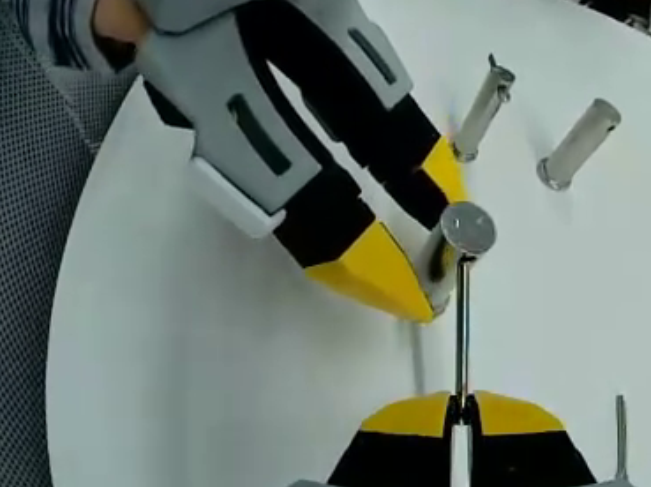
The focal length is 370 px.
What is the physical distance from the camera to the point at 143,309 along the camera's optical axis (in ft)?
0.530

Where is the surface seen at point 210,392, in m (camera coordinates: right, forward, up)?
(-0.052, 0.146, -0.062)

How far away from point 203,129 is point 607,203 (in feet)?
0.795

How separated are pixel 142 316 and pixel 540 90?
0.314 m

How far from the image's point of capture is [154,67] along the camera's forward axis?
0.284ft

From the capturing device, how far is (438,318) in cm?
16.2

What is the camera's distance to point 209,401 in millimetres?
144

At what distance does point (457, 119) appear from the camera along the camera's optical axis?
22.2 cm

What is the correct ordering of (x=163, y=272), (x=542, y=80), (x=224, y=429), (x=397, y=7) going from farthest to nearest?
(x=397, y=7), (x=542, y=80), (x=163, y=272), (x=224, y=429)

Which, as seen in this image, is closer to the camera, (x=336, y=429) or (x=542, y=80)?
(x=336, y=429)

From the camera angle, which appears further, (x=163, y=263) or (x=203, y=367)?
(x=163, y=263)

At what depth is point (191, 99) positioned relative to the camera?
91 millimetres

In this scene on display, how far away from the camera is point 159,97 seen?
4.00 inches

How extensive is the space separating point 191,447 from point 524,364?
0.156 meters

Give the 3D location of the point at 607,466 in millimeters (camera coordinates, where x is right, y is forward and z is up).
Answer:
(128, 122, -117)

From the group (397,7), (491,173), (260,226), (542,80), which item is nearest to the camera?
(260,226)

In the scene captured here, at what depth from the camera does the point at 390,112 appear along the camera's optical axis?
0.413 ft

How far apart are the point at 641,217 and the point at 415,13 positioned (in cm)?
26.1

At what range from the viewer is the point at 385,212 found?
18.8cm

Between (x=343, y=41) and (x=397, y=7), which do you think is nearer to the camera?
(x=343, y=41)

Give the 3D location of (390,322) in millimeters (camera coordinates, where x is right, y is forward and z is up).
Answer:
(28, 162, -35)

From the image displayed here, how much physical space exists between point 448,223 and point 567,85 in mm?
257

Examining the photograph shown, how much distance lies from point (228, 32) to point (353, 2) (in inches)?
2.11
